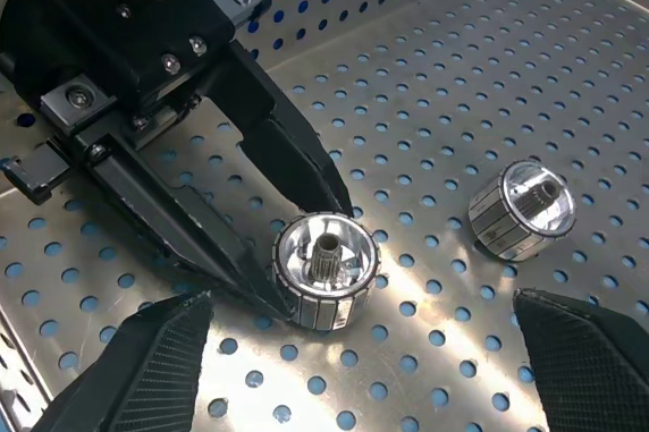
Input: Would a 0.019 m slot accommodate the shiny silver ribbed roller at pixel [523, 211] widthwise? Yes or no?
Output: no
